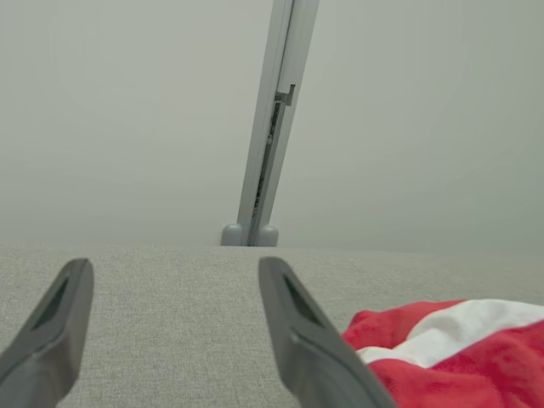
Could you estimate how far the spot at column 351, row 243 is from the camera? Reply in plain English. About 920 millimetres.
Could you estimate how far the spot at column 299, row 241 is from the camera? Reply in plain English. About 882 millimetres.
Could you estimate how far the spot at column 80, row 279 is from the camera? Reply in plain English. About 87 millimetres.
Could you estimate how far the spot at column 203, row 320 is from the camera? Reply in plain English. About 325 millimetres.
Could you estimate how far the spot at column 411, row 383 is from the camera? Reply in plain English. About 208 millimetres.
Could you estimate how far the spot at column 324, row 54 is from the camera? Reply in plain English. About 761 millimetres.
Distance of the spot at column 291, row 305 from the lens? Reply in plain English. The spot at column 291, row 305 sits about 88 millimetres away.
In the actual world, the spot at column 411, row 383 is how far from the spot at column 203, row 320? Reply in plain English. They're about 168 millimetres apart.
